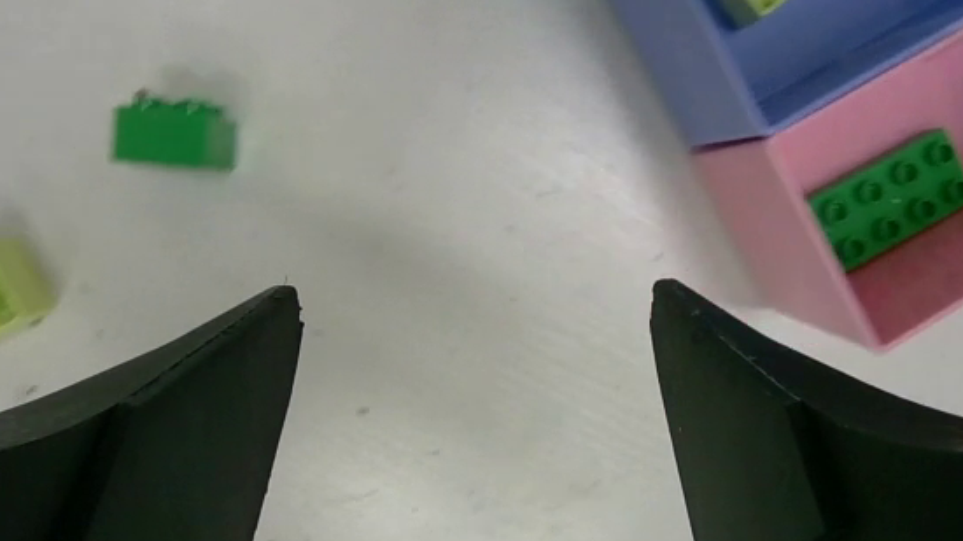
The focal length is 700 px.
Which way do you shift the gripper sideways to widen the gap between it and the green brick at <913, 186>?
left
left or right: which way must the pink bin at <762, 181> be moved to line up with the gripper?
left
